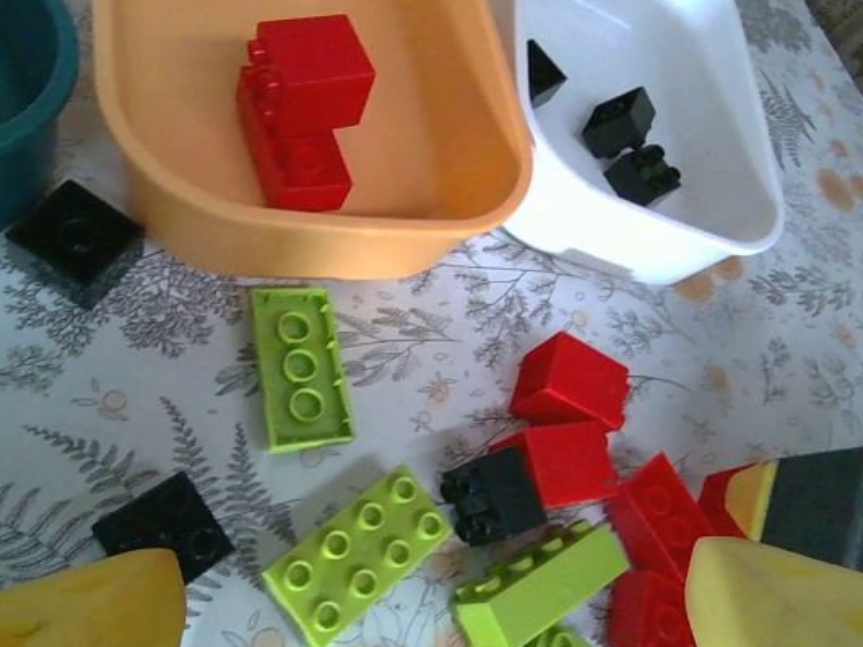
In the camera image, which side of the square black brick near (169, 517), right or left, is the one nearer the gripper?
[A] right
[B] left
[A]
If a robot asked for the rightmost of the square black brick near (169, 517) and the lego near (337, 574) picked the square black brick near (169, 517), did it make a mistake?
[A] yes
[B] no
[A]
